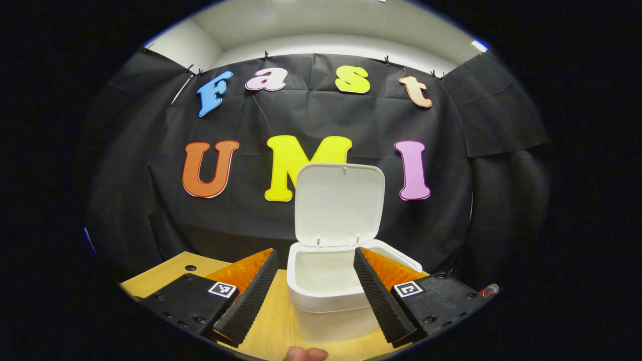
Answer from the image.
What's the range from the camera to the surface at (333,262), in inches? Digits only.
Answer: 12.3
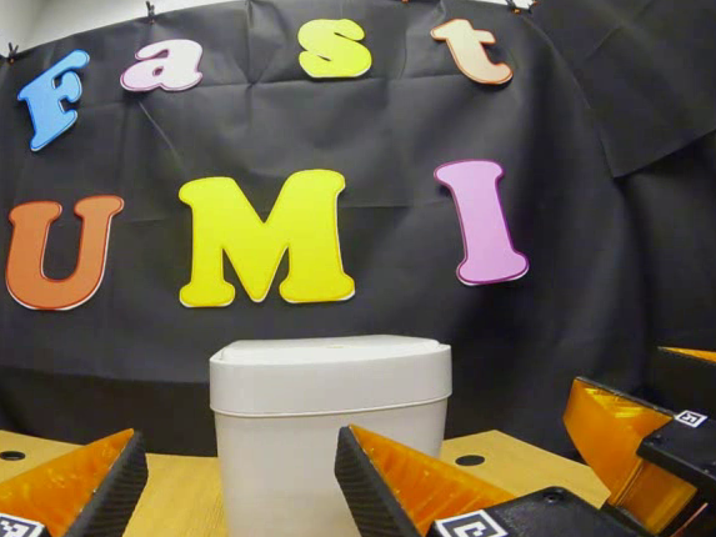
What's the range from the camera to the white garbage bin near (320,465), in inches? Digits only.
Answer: 10.5
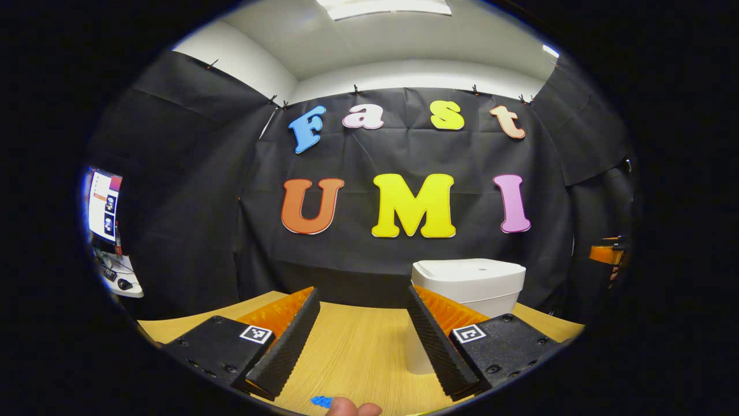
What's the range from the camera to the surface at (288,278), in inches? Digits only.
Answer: 27.5
